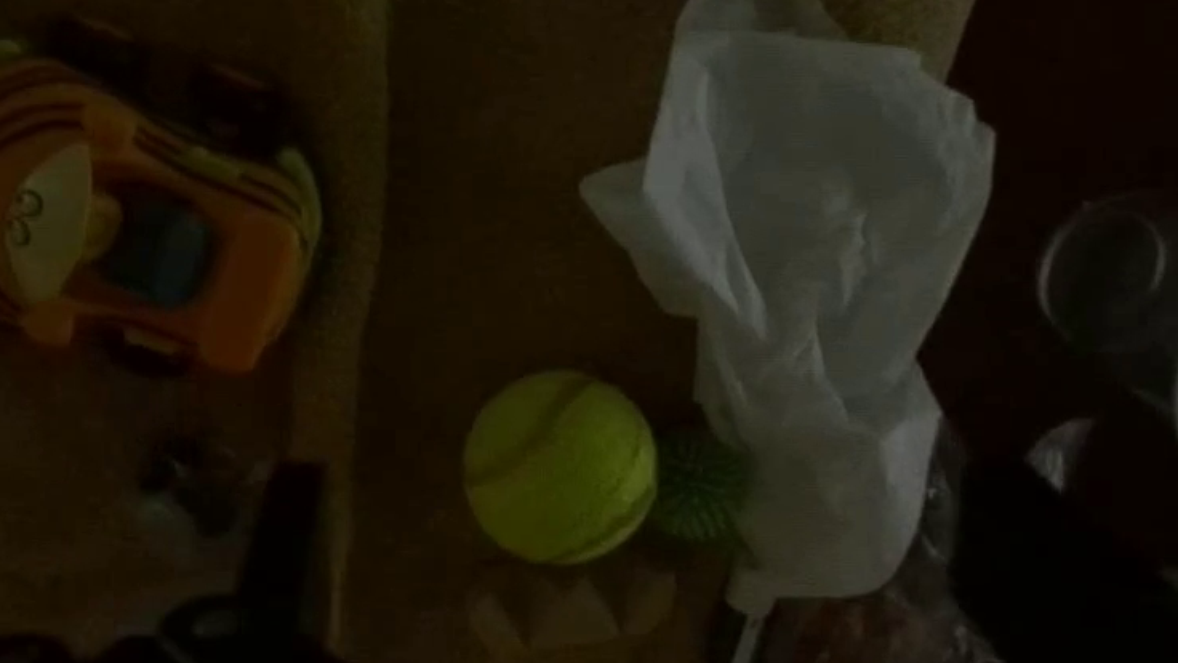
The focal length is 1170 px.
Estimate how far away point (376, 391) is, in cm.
39.7
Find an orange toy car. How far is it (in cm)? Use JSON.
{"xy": [119, 210], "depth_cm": 33.1}
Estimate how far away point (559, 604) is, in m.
0.41
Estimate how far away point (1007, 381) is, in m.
0.42
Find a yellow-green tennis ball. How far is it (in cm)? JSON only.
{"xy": [559, 468], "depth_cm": 35.6}
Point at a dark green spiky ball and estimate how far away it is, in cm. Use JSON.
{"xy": [700, 487], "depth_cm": 39.0}
